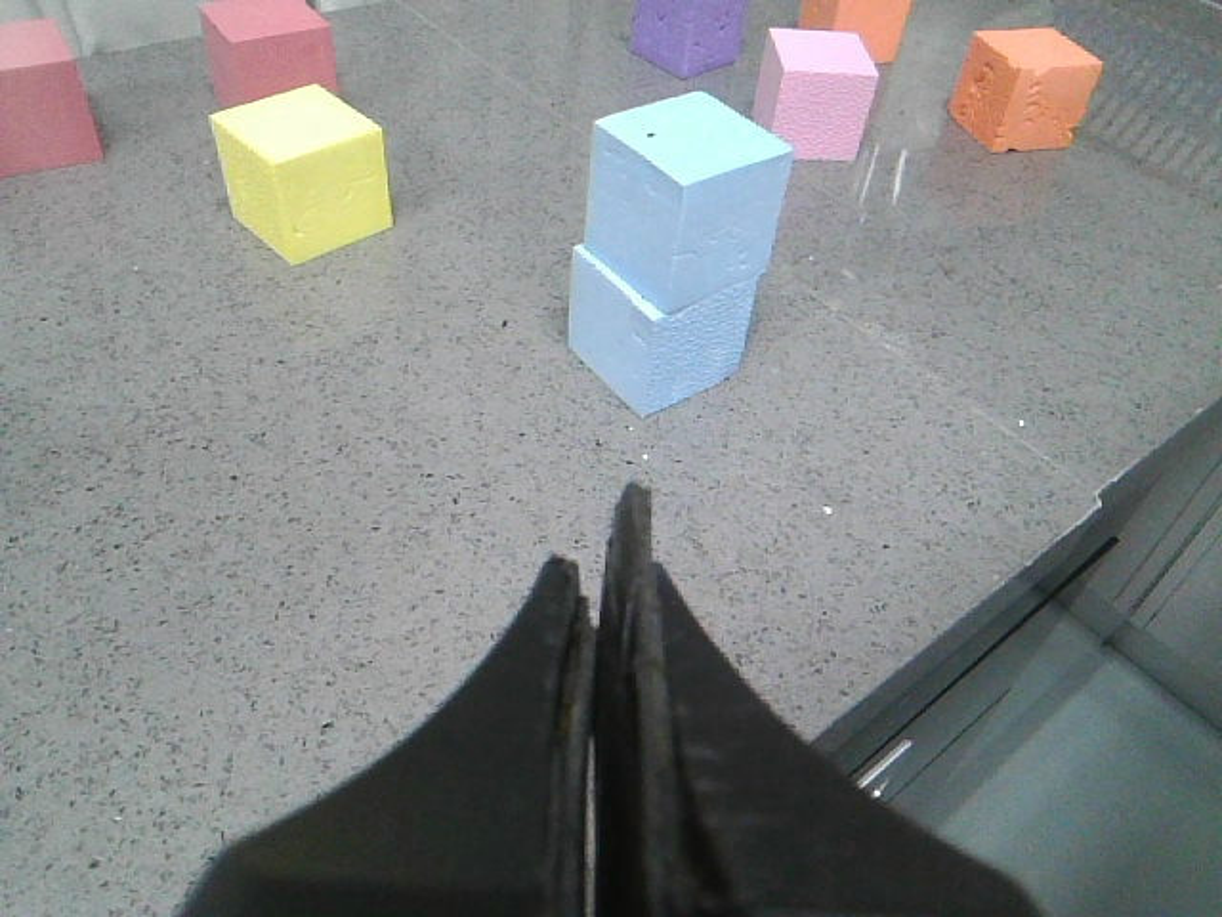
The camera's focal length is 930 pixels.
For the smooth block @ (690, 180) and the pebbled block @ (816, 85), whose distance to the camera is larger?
pebbled block
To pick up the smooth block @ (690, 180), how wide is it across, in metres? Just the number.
0.080
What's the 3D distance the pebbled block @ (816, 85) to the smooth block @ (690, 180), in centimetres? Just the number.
27.8
